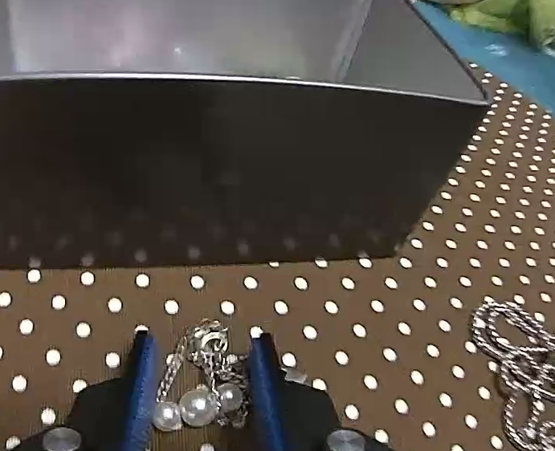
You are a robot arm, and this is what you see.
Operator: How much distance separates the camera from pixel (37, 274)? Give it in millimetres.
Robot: 134mm.
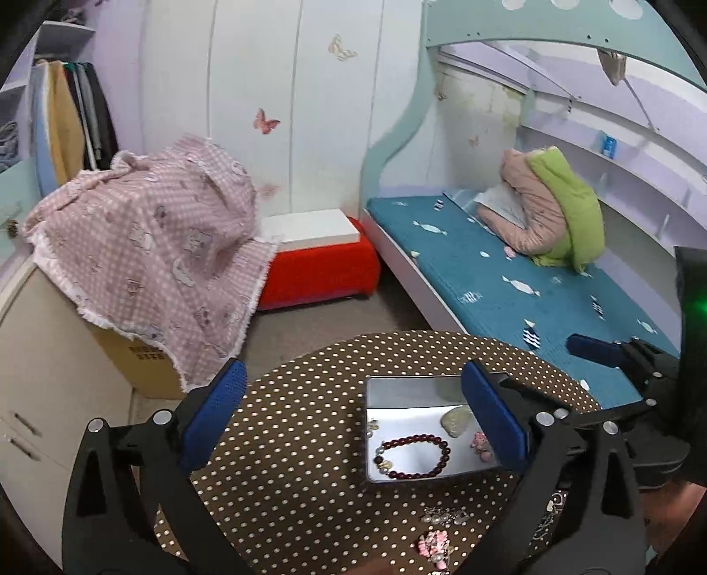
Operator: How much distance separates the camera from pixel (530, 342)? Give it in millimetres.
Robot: 709mm.
